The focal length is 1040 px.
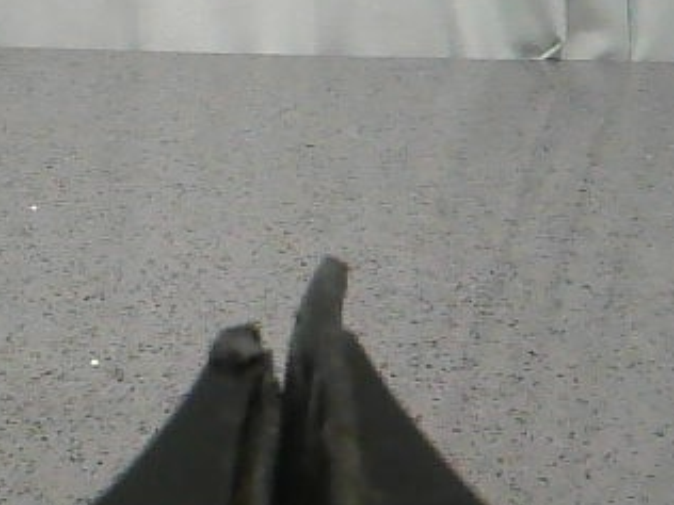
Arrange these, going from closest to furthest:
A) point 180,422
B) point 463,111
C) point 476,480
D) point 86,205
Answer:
1. point 180,422
2. point 476,480
3. point 86,205
4. point 463,111

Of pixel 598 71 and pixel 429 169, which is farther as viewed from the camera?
pixel 598 71

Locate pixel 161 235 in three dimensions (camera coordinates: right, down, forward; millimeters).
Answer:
(-92, -9, 543)

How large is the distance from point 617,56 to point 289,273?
0.459 metres

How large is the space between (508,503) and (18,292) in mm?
241

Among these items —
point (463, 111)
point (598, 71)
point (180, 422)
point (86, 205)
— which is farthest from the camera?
point (598, 71)

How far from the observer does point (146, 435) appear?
0.402 metres

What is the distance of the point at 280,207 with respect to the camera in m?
0.580

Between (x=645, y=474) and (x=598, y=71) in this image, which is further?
(x=598, y=71)

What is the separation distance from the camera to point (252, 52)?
82.3cm

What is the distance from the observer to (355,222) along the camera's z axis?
570 millimetres

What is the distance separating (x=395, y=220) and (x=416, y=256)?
1.62 inches

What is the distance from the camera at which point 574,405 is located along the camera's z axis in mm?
439

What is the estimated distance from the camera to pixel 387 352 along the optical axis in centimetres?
46.2

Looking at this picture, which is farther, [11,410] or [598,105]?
[598,105]

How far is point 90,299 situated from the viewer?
1.583ft

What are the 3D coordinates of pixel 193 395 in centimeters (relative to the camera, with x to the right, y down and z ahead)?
(-1.4, 1.4, 10.5)

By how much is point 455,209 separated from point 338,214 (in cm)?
6.8

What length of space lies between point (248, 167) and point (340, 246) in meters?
0.109

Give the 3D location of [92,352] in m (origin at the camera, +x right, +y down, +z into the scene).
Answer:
(-0.104, 0.042, 0.446)

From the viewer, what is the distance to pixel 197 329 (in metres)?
0.468

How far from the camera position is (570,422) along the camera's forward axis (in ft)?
1.407

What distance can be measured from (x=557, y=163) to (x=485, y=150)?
0.046 m
